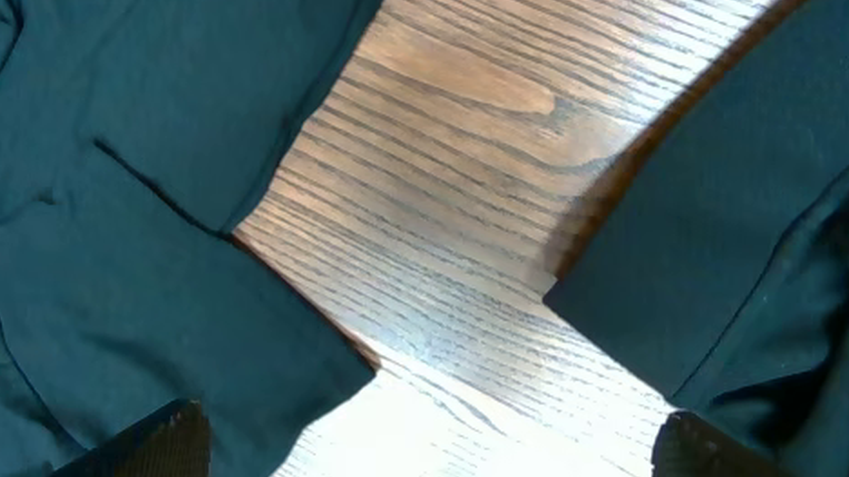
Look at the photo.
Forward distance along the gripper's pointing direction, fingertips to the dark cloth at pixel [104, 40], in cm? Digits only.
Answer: 17.4
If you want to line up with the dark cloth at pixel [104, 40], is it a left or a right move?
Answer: left
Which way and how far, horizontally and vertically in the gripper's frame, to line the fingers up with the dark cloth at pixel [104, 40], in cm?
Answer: left: 13.4; up: 3.5
